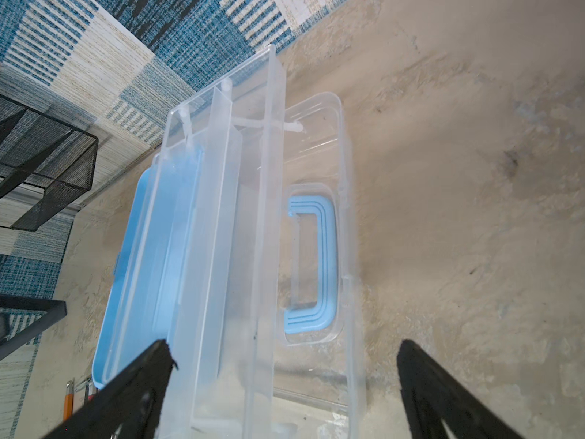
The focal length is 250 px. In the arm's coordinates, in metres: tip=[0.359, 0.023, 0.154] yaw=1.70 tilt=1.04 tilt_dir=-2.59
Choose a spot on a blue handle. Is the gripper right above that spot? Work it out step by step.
Blue handle: pixel (305, 319)
Where the gripper would land: (379, 347)
Error right in the picture ~ -0.064 m
Error up in the picture ~ 0.022 m
Picture right, in the arm's axes = (cos(yaw), sin(yaw)) = (cos(1.70), sin(1.70)) = (-0.129, 0.992)
Picture up, in the arm's axes = (-sin(yaw), cos(yaw)) = (-0.992, -0.129)
Move = error right * picture right + error up * picture up = -0.064 * (-0.129, 0.992) + 0.022 * (-0.992, -0.129) = (-0.014, -0.066) m
Target = tip + move = (0.359, 0.023) + (-0.014, -0.066) = (0.345, -0.043) m
Length of the move = sqrt((-0.014)**2 + (-0.066)**2) = 0.067 m
Lined up (within 0.02 m)? 0.067 >= 0.02, so no
